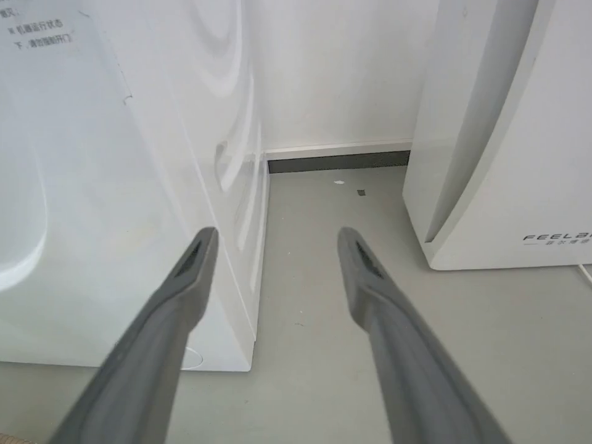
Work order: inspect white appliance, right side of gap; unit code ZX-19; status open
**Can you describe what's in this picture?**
Two white machines or cabinets stand on a plain grey floor, with a gap between them and a pale wall behind. The one on the left has Chinese lettering near its top, and the one on the right has a dark logo on its front. Two grey gripper fingers reach in from the bottom edge.

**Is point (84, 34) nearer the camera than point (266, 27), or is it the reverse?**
point (84, 34)

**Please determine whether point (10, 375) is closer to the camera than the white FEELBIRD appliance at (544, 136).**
No.

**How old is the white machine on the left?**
The photo doesn't show how old that machine is.

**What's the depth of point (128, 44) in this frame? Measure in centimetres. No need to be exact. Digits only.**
15

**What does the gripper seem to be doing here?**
Its fingers are open and holding nothing over the floor, so it's not clear which task is going on, if any.

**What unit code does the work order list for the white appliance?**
The work order lists the unit code as ZX-19.

